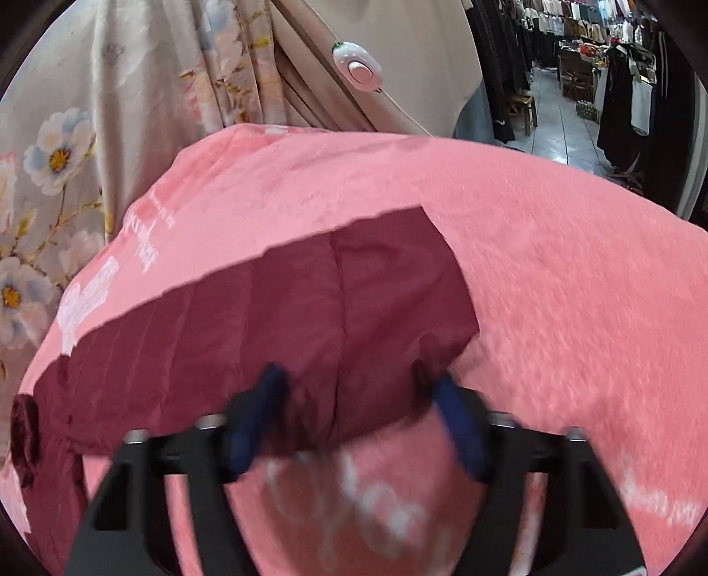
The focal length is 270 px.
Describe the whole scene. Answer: A maroon piece of clothing is spread out on a pink cloth, with two dark gripper fingers with blue parts reaching over it. Behind it are beige and floral fabrics and a small pink and white switch on a cord. In the background there is a tiled floor with many clothes hanging around it.
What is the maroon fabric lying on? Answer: A pink cloth with white lettering.
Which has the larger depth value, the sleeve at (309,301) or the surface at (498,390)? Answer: The sleeve at (309,301)
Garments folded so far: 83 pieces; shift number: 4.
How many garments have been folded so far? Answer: 83 pieces have been folded so far.
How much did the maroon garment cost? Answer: The photo doesn't show what it cost, so I can't tell.
